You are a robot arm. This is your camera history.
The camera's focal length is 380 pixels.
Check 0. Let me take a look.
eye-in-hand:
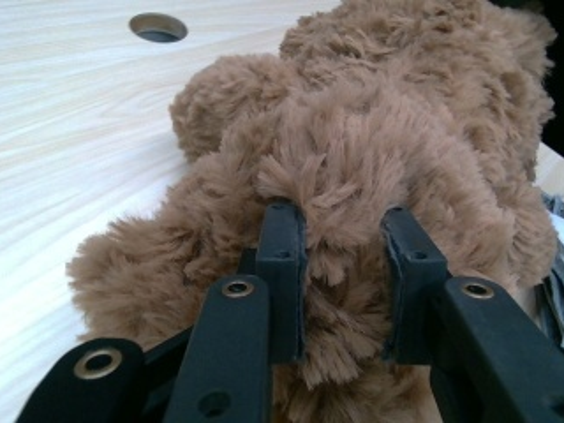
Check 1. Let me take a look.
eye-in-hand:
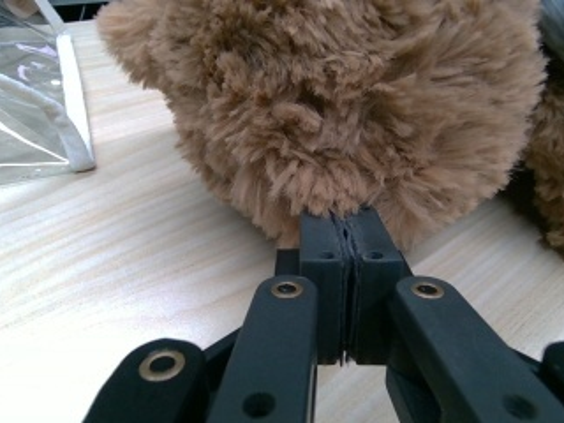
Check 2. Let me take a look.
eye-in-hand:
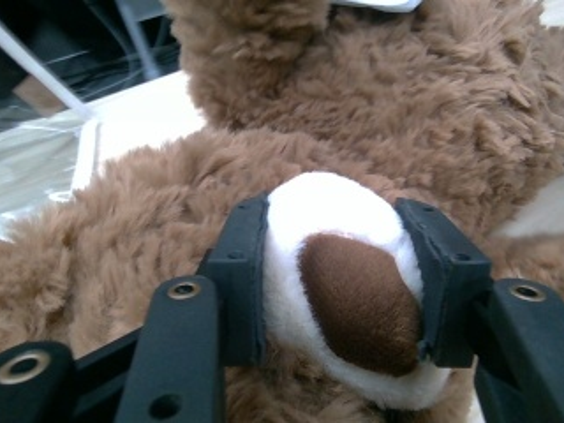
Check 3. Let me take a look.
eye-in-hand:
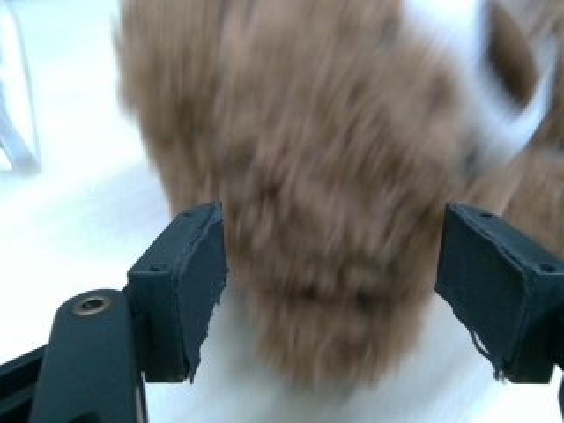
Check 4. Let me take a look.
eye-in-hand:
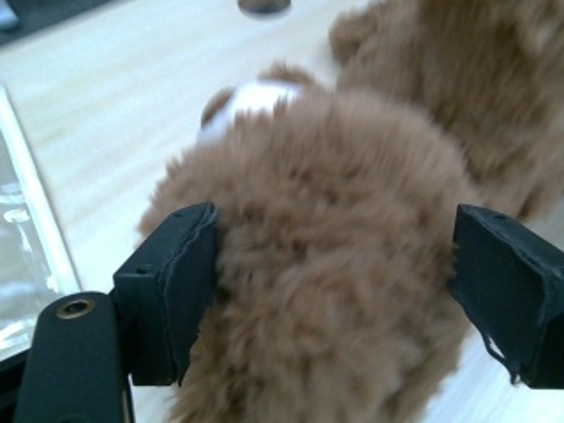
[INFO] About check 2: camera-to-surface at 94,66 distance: 1973 mm.
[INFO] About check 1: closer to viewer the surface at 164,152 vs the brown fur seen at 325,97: The brown fur seen at 325,97.
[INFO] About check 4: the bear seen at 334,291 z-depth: 85 mm.
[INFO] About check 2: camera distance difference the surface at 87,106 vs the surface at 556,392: 299 mm.
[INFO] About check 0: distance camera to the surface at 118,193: 236 mm.
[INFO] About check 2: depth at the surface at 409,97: 143 mm.
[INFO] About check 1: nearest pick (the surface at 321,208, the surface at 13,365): The surface at 321,208.
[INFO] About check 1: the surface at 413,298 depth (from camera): 67 mm.
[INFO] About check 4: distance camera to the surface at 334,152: 96 mm.
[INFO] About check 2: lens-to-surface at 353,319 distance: 76 mm.
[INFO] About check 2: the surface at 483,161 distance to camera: 155 mm.
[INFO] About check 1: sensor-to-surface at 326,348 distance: 80 mm.
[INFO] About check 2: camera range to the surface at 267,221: 94 mm.
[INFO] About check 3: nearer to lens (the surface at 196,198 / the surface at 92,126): The surface at 196,198.
